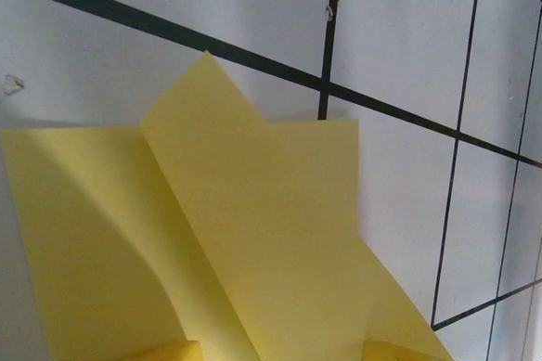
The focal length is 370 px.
what move, relative to the hand itself, reaches the paper near [310, 292]
(Unit: meters)
Right: 0.008 m / up: 0.015 m / forward: 0.008 m.
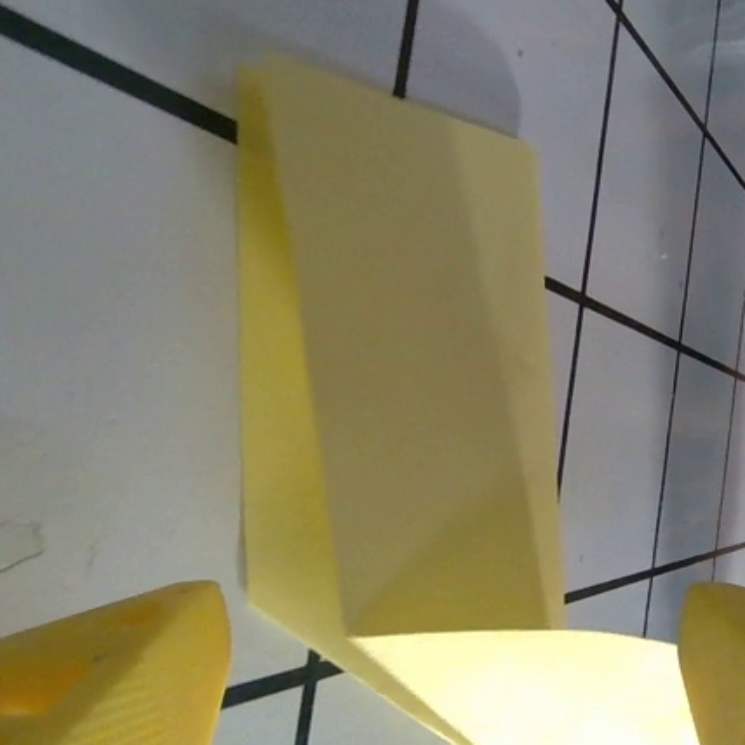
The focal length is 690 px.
what move, relative to the hand itself, reaches the paper near [368, 355]
(Unit: meters)
Left: 0.017 m / up: 0.011 m / forward: 0.059 m.
